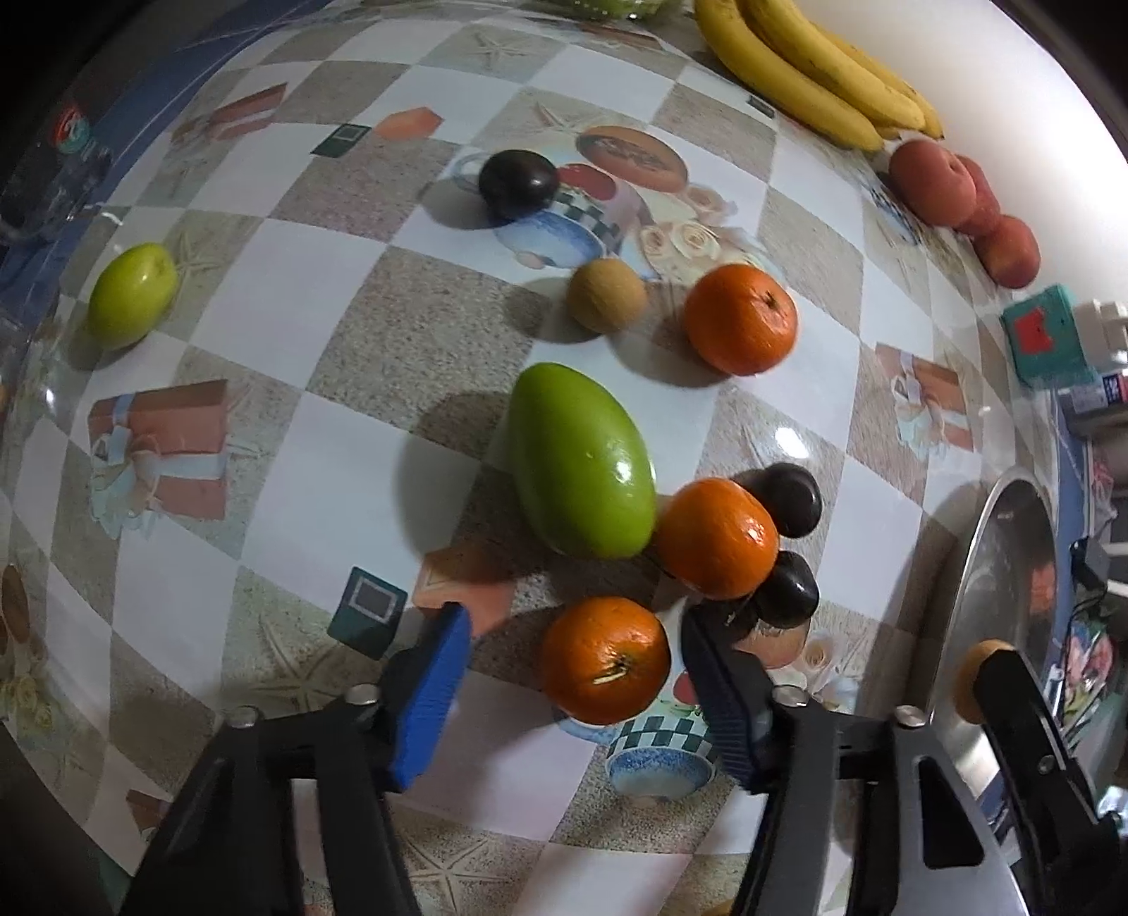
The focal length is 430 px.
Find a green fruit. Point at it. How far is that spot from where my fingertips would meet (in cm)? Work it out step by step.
Where the fingertips would meet: pixel (570, 608), depth ≈ 13.1 cm
Green fruit: pixel (577, 453), depth ≈ 10.2 cm
Forward = object depth - fingertip depth = 10.2 - 13.1 = -2.9 cm
Right of the fingertips ≈ 0.2 cm
Down from the fingertips ≈ -4.5 cm
Total distance = √(forward² + right² + down²) = √((-2.9)² + 0.2² + (-4.5)²) = 5.4 cm
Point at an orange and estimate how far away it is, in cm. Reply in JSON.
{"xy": [738, 319], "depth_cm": 11.8}
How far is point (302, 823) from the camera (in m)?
0.107
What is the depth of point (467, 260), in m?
0.134
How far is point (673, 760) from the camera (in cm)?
13.3
